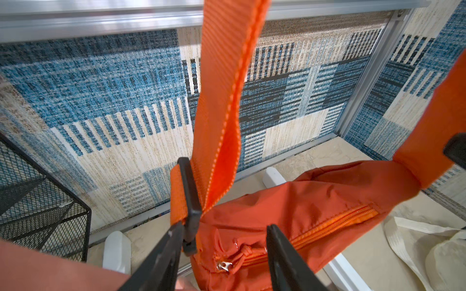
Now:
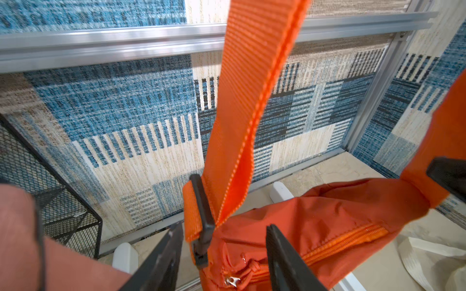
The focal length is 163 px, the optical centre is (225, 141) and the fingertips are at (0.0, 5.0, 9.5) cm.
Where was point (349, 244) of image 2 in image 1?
[339, 226]
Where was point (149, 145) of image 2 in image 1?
[136, 131]
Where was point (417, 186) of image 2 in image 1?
[409, 168]
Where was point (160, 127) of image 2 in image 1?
[147, 112]
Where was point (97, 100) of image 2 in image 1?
[74, 82]
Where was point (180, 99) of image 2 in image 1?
[167, 81]
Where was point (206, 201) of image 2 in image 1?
[194, 186]
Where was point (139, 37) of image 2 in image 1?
[119, 7]
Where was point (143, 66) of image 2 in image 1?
[124, 43]
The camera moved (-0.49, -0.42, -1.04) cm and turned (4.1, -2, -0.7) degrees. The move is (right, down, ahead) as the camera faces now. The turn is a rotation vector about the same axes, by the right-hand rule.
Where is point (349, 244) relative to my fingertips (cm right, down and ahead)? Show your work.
In image 1: (339, 226)
Lens distortion: small
With the camera's turn undone = (339, 226) rotated by (-4.1, 2, 0.7) degrees = (352, 246)
Shift in x = 352 - 349 = 3 px, too small to triangulate
Depth ≈ 19.9 cm
Right of the camera ≈ 15.2 cm
Down from the camera ≈ 11.8 cm
Offset = (right, down, depth) - fingertips = (15.2, 11.8, 19.9) - (0.0, 5.0, 9.5) = (15.2, 6.8, 10.4) cm
Is that point where the fingertips would close? no
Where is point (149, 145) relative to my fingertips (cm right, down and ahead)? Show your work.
In image 1: (136, 131)
Lens distortion: small
With the camera's turn undone = (136, 131) rotated by (-4.1, 2, 0.7) degrees = (143, 142)
Shift in x = 143 - 149 = -6 px, too small to triangulate
Depth ≈ 30.8 cm
Right of the camera ≈ -14.3 cm
Down from the camera ≈ 0.6 cm
Offset = (right, down, depth) - fingertips = (-14.3, 0.6, 30.8) - (0.0, 5.0, 9.5) = (-14.3, -4.4, 21.3) cm
Is that point where the fingertips would close? no
